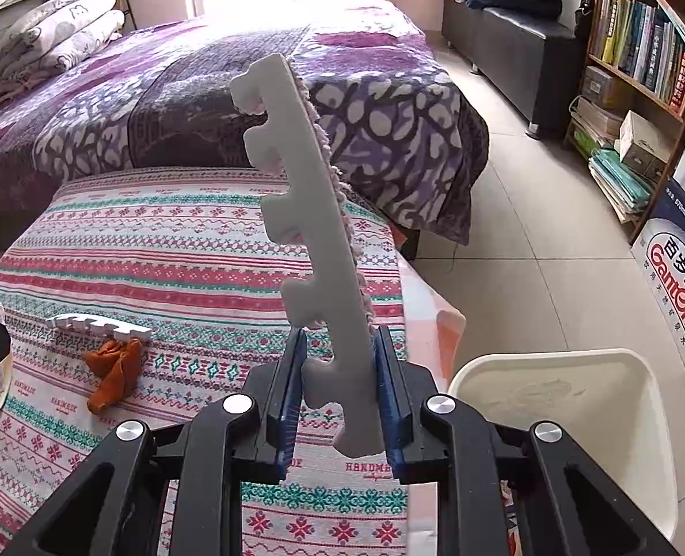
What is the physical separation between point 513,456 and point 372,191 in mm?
468

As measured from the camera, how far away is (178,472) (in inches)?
2.55

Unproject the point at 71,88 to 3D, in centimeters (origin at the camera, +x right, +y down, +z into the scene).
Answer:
(-79.8, -53.4, 69.8)

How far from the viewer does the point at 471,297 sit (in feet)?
2.117

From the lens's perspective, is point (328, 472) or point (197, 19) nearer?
point (328, 472)

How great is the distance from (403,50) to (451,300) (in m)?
0.487

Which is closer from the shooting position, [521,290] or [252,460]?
[252,460]

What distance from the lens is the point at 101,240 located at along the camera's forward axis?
0.369m

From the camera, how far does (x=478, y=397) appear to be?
0.309 m

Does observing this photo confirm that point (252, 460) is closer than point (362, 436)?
Yes

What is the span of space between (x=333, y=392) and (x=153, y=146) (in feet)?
1.793

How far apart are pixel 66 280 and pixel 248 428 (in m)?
0.409

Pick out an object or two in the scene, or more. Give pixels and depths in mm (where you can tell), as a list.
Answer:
- bookshelf [653, 8]
- orange peel [117, 370]: 251 mm
- long grey foam strip [307, 221]: 109 mm
- white bin [572, 428]
- short white foam strip [103, 327]: 272 mm

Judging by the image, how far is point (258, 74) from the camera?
10.9 centimetres

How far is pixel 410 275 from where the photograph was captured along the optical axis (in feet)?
1.144

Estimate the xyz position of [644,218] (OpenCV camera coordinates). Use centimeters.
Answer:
(75.3, -13.1, 63.7)

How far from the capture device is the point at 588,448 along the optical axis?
1.037 ft

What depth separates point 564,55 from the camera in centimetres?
77.9
